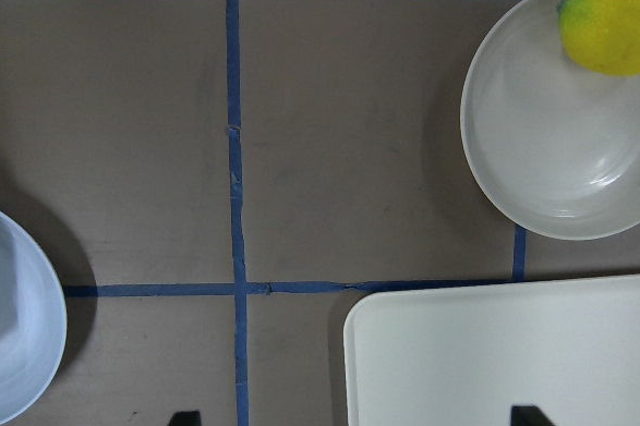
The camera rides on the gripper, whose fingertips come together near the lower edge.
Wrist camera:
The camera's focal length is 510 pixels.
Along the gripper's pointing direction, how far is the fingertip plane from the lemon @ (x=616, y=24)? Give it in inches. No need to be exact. 8 in
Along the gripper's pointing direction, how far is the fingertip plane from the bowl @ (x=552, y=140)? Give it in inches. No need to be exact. 11 in
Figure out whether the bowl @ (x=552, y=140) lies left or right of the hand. right
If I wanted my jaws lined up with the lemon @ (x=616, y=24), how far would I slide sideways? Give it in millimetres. 198 mm right
